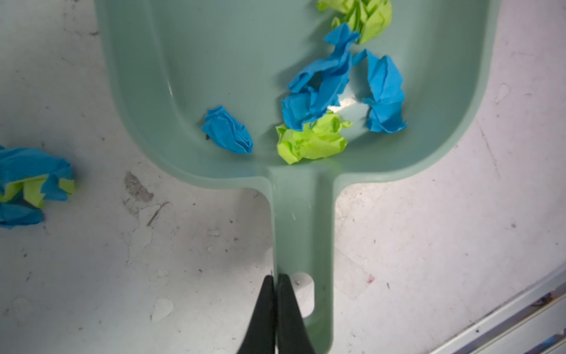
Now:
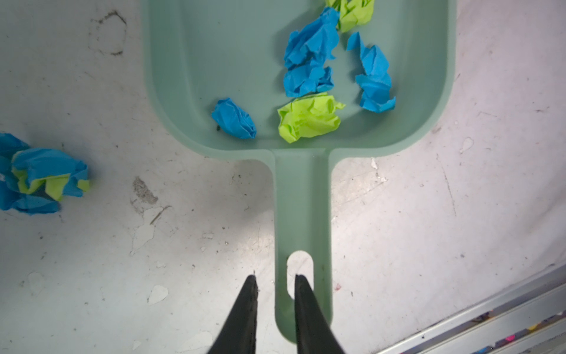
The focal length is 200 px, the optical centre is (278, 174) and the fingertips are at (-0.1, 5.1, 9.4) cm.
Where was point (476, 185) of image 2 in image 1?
[520, 139]
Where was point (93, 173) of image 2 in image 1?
[79, 173]
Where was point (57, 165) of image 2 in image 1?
[34, 164]
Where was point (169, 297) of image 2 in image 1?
[175, 311]
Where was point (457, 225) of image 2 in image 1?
[503, 189]
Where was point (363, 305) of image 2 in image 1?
[403, 298]
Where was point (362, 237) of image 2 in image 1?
[392, 216]
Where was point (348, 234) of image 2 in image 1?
[376, 213]
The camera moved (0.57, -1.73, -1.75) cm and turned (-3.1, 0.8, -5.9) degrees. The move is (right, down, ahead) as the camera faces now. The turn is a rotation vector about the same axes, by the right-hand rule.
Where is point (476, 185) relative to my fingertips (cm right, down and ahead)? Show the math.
Same point in image 1: (520, 139)
Lens distortion: small
With the camera's turn undone = (520, 139) rotated by (3.1, -0.8, 5.9) degrees = (518, 153)
Shift in x = 518 - 476 = 42 px
Pixels from centre = 518 - 278 = 240 px
Depth = (focal length · move right - pixels from centre · move ahead) / shift = (200 · 0.57 - 240 · (-1.75)) / 42 = (114 - (-420)) / 42 = 534 / 42 = 12.7 cm
Right of the camera = (x - centre x) · depth / focal length = (476 - 278) · 12.7 / 200 = 12.6 cm
Down from the camera = (y - centre y) · depth / focal length = (185 - 174) · 12.7 / 200 = 0.7 cm
Offset = (right, down, depth) - fingertips = (12.6, 0.7, 12.7) - (-0.1, 5.1, 9.4) = (12.7, -4.4, 3.3) cm
Is that point where the fingertips would close? no
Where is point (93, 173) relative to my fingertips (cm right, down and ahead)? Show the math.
Same point in image 1: (79, 173)
Lens distortion: small
With the camera's turn undone = (79, 173) rotated by (3.1, -0.8, 5.9) degrees = (74, 141)
Shift in y = 141 - 173 = -32 px
Pixels from centre = 141 - 174 = -33 px
Depth = (focal length · move down - pixels from centre · move ahead) / shift = (200 · (-1.73) - (-33) · (-1.75)) / (-32) = (-346 - 57.75) / (-32) = -403.75 / (-32) = 12.6 cm
Right of the camera = (x - centre x) · depth / focal length = (93 - 278) · 12.6 / 200 = -11.7 cm
Down from the camera = (y - centre y) · depth / focal length = (173 - 174) · 12.6 / 200 = -0.1 cm
Offset = (right, down, depth) - fingertips = (-11.7, -0.1, 12.6) - (-0.1, 5.1, 9.4) = (-11.6, -5.2, 3.2) cm
Is that point where the fingertips would close? no
